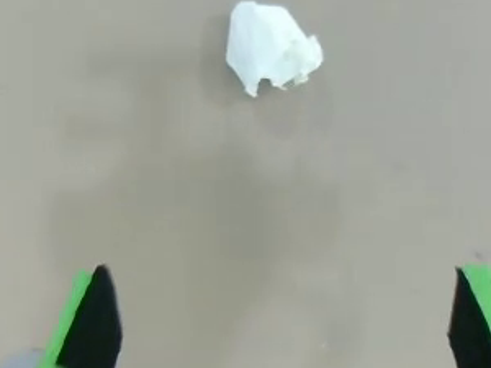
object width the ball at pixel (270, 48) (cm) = 6
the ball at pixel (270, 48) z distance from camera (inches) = 12
